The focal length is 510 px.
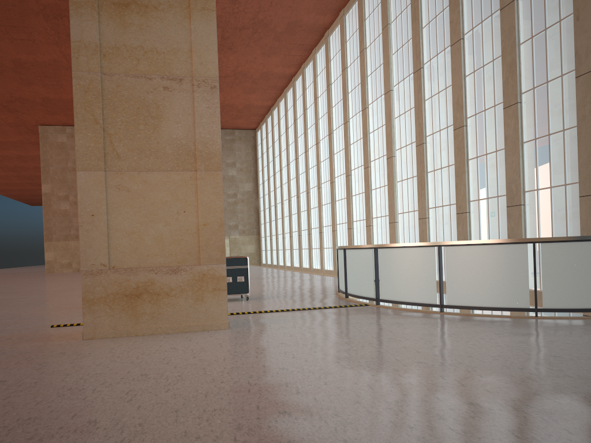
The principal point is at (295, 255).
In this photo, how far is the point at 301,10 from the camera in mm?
33485

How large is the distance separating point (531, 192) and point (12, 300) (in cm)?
2078

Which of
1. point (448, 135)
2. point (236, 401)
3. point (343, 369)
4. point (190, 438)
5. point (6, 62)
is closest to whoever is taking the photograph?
point (190, 438)

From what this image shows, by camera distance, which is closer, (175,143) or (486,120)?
(175,143)

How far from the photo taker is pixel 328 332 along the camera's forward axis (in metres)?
10.4

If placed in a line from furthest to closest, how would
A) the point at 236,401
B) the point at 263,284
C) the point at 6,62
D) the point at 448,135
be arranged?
the point at 6,62, the point at 263,284, the point at 448,135, the point at 236,401

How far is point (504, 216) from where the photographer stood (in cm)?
1866

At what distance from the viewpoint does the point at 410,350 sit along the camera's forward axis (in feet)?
27.2

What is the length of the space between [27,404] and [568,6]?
1737cm

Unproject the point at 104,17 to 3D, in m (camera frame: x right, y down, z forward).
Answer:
(-4.03, -5.01, 10.77)

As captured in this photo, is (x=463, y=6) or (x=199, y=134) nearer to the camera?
(x=199, y=134)

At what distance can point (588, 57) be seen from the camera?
47.7ft

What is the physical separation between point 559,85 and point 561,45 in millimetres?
1176

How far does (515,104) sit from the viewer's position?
17.6 m

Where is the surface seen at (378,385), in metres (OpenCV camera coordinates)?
(1.03, 1.61, 6.33)

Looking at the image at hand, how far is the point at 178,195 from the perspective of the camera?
11.1 meters

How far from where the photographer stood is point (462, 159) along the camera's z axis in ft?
68.3

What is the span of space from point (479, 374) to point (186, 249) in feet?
22.3

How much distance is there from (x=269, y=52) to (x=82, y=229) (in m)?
33.6

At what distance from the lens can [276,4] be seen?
3246 cm

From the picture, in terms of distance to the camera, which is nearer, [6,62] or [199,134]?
[199,134]

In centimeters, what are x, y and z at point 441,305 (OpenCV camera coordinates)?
(361, 125, 1261)

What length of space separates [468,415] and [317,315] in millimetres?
8159
